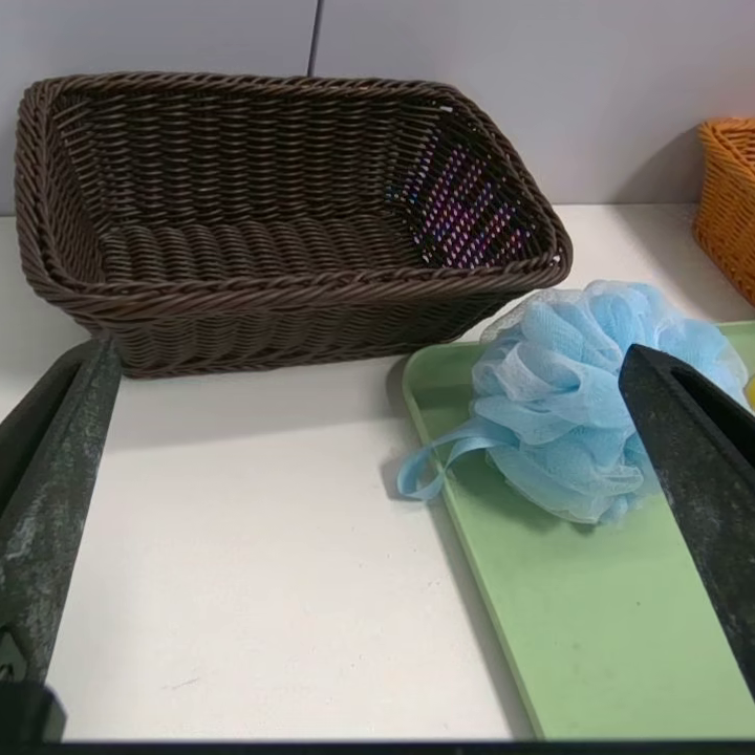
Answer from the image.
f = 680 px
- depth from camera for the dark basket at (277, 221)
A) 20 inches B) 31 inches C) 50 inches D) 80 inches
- A
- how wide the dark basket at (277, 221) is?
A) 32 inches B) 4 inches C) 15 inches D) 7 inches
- D
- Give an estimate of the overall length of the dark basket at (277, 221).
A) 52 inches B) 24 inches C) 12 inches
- C
